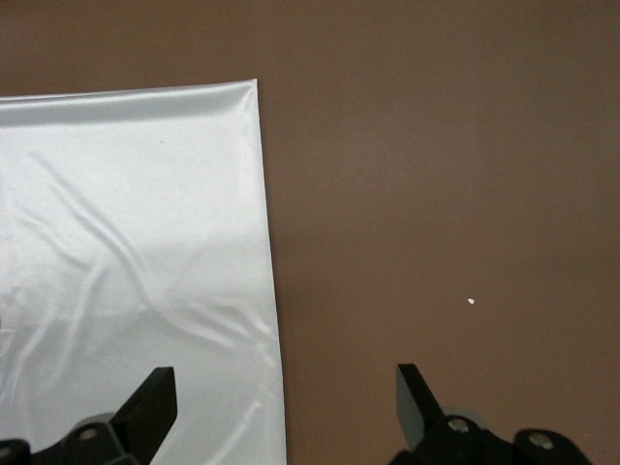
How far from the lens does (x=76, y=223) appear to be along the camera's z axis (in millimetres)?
564

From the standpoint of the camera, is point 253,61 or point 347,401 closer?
point 253,61

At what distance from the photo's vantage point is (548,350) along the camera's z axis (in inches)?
23.07

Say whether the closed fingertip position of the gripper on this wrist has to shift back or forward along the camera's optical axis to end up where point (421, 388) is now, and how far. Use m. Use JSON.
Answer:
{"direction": "back", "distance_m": 0.038}

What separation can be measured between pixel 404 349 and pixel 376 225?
20.1 cm

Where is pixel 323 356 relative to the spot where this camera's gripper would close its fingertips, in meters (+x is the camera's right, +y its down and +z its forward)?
(0.028, 0.132, 0.424)

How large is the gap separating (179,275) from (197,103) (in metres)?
0.259

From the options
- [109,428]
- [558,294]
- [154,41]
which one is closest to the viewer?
[109,428]

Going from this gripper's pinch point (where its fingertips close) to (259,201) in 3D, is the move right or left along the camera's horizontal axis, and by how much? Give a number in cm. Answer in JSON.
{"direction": "left", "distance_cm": 6.9}

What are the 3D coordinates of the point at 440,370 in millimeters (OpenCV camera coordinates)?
(202, 216, 589)

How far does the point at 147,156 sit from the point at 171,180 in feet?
0.165

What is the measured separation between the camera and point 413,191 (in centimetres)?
56.2

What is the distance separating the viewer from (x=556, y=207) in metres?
0.564

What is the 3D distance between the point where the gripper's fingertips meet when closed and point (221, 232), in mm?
426

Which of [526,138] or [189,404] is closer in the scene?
[526,138]

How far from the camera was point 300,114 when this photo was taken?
1.809 feet

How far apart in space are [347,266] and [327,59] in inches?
12.10

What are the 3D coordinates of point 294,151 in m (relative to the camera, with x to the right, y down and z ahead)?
(-0.027, -0.122, 0.557)

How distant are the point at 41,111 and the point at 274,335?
0.482m

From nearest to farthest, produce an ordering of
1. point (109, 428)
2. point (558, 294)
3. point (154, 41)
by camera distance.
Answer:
1. point (109, 428)
2. point (154, 41)
3. point (558, 294)

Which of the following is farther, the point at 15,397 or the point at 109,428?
the point at 15,397

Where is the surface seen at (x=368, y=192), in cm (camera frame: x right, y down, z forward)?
(8.4, -6.2, 56.2)

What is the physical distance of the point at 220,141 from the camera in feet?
1.816

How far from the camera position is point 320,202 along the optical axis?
56.4cm

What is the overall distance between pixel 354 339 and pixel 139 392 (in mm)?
488

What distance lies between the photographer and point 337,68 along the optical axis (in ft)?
1.788

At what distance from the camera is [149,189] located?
56.0 cm
